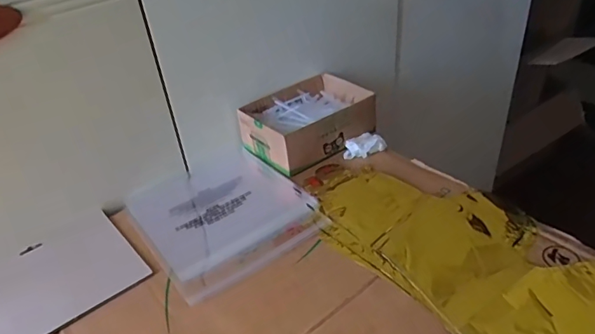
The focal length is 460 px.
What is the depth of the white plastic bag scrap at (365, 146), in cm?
70.5
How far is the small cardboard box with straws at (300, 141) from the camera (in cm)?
74.9
